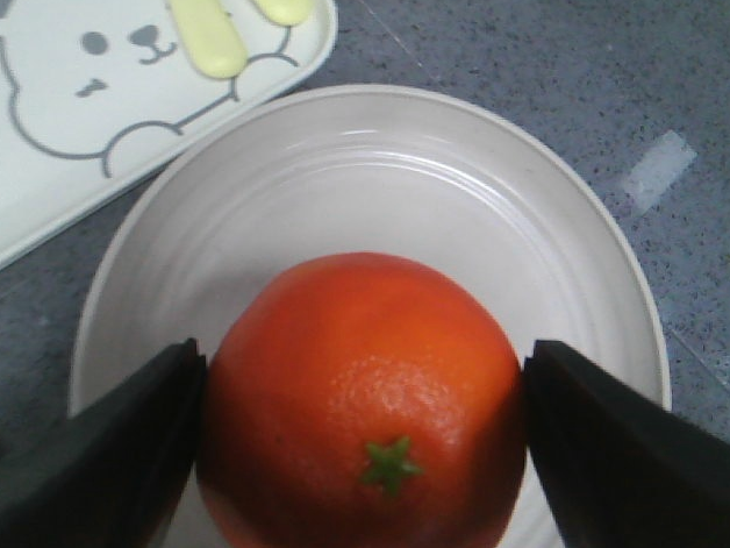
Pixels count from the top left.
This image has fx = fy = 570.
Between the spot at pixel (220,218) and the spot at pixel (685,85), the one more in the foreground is the spot at pixel (220,218).
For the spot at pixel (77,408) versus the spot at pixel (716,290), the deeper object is the spot at pixel (716,290).
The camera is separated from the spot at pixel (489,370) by 10 cm.
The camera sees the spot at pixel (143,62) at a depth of 22 cm.
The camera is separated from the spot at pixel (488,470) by 10 cm.
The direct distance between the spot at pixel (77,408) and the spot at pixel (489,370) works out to 12 cm.
